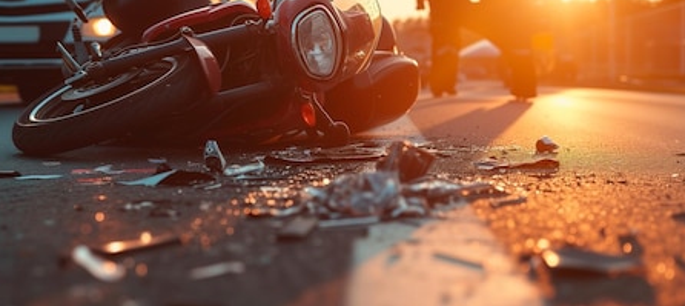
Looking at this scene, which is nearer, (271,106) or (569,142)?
(271,106)

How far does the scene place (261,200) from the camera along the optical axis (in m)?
4.31

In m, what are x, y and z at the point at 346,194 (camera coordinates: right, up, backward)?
(0.01, -0.14, -3.99)

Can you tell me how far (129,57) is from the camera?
620 cm

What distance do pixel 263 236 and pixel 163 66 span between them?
9.66 ft

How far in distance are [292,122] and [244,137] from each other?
0.33 m

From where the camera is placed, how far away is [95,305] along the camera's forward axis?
252 centimetres

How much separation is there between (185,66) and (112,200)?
1713mm

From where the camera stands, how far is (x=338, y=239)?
3.44 meters

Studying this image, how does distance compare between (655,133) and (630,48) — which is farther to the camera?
(630,48)

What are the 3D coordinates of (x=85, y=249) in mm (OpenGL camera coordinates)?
(-693, -261, -3196)

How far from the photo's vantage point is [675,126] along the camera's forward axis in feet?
32.9

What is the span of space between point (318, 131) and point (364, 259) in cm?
402

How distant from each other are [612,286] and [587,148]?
15.1 feet

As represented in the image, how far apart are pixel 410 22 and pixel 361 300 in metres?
64.6

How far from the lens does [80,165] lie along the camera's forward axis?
6.04 meters

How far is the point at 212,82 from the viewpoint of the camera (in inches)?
237

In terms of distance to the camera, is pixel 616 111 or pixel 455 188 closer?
pixel 455 188

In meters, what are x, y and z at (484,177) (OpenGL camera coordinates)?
(0.63, -0.11, -5.23)

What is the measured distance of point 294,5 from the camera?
20.8 ft

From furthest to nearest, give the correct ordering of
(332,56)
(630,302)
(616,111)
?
(616,111)
(332,56)
(630,302)

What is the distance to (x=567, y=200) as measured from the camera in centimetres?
437

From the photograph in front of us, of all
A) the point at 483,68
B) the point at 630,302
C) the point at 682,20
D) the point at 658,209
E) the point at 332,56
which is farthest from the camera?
the point at 483,68
